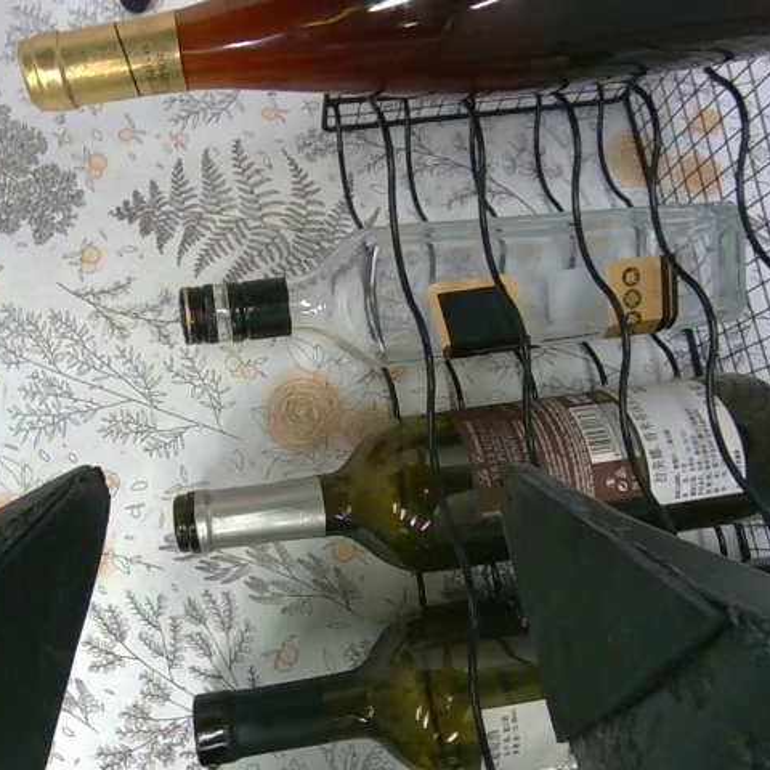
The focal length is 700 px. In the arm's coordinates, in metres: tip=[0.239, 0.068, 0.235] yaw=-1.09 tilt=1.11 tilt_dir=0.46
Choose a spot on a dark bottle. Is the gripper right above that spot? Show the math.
Dark bottle: pixel (348, 47)
Spot straight below the gripper: (294, 521)
Gap right in the image ≈ 0.020 m
Gap up in the image ≈ 0.175 m
Image right, in the arm's axes = (cos(yaw), sin(yaw)) = (cos(-1.09), sin(-1.09)) = (0.462, -0.887)
Image up, in the arm's axes = (-sin(yaw), cos(yaw)) = (0.887, 0.462)
Move = gap right × image right + gap up × image up = 0.020 × (0.462, -0.887) + 0.175 × (0.887, 0.462) = (0.164, 0.063) m
Goal = tip + move = (0.239, 0.068) + (0.164, 0.063) = (0.403, 0.131) m
Distance to move = √(0.164² + 0.063²) = 0.176 m
Lined up (within 0.02 m)? 0.176 ≥ 0.02, so no
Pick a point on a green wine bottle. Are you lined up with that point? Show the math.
Green wine bottle: pixel (368, 504)
Spot straight below the gripper: (294, 521)
Gap right in the image ≈ 0.033 m
Gap up in the image ≈ 0.007 m
Image right, in the arm's axes = (cos(yaw), sin(yaw)) = (cos(-1.09), sin(-1.09)) = (0.462, -0.887)
Image up, in the arm's axes = (-sin(yaw), cos(yaw)) = (0.887, 0.462)
Move = gap right × image right + gap up × image up = 0.033 × (0.462, -0.887) + 0.007 × (0.887, 0.462) = (0.021, -0.026) m
Goal = tip + move = (0.239, 0.068) + (0.021, -0.026) = (0.260, 0.042) m
Distance to move = √(0.021² + (-0.026)²) = 0.033 m
Lined up (within 0.02 m)? 0.033 ≥ 0.02, so no
